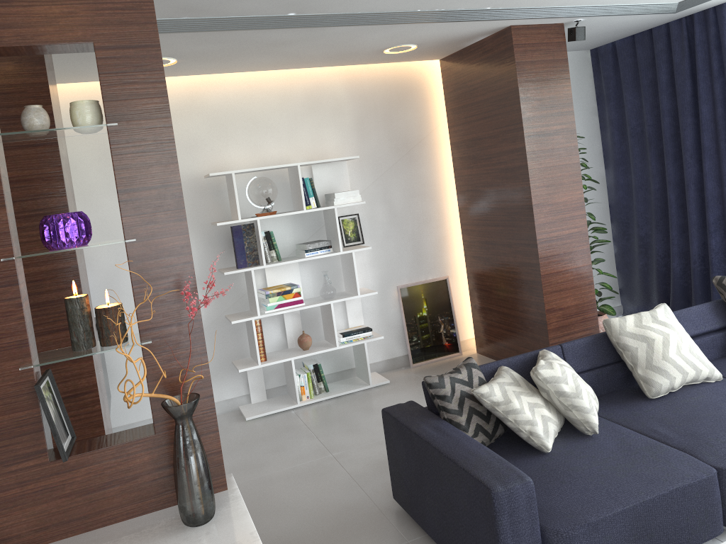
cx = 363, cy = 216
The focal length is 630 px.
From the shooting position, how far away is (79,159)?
14.5 ft

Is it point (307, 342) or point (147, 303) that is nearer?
point (147, 303)

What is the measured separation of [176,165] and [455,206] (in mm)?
3944

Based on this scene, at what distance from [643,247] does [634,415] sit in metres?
2.94

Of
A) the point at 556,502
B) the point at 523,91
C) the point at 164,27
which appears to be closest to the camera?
the point at 556,502

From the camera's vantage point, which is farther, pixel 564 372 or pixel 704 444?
pixel 564 372

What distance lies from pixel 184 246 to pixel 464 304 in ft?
13.3

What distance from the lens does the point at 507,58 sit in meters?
4.43

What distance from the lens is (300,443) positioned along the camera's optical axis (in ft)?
13.2

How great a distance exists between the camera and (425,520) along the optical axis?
277 cm

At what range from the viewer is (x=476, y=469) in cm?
232

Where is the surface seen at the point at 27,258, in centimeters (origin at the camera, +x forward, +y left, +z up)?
(278, 149, -19)

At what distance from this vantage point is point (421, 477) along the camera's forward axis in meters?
2.74

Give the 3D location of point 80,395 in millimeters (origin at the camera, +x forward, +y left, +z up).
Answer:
(2863, 1291, -821)

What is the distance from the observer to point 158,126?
180 cm

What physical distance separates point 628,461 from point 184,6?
2.83 m

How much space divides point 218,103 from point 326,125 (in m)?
0.87

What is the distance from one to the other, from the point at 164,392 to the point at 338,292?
331cm

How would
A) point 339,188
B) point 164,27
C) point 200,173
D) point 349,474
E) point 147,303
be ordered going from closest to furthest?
point 147,303 → point 164,27 → point 349,474 → point 200,173 → point 339,188

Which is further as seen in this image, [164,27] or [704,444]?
[164,27]

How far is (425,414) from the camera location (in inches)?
115

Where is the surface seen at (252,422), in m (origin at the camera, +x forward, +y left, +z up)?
(4.52, 0.80, -1.49)

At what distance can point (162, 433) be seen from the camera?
5.91 feet
